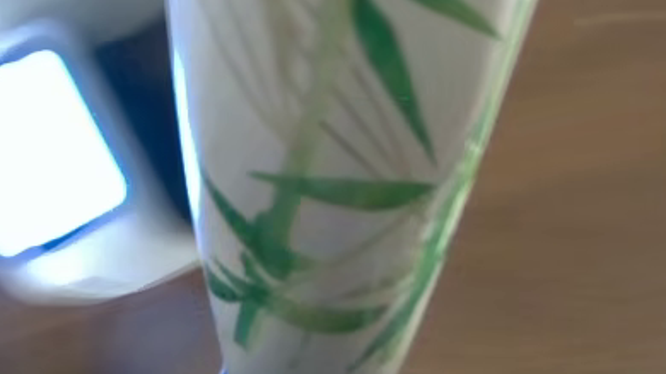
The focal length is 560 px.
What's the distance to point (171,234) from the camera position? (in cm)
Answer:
24.9
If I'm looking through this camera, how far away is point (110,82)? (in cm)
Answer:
25.8
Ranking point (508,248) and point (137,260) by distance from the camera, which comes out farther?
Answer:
point (137,260)
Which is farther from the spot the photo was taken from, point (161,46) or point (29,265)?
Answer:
point (161,46)
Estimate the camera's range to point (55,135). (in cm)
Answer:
23.3
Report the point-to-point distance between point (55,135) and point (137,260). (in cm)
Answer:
6.9
